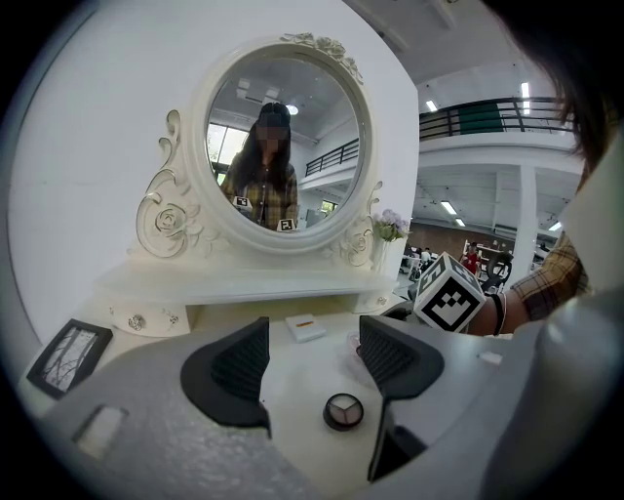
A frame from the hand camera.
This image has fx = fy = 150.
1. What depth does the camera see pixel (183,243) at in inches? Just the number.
9.7
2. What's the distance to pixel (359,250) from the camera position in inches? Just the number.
18.7
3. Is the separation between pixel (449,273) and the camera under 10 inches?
yes
